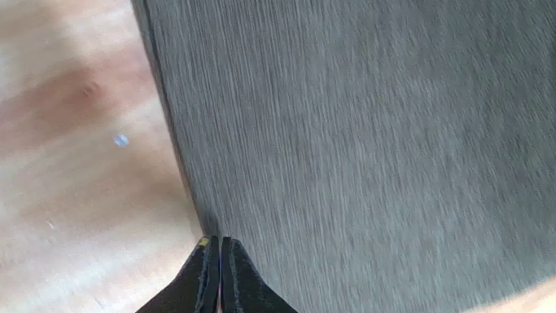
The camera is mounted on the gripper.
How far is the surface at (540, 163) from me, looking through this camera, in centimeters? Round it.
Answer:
20 cm.
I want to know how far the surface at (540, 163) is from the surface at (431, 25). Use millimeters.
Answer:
76 mm.
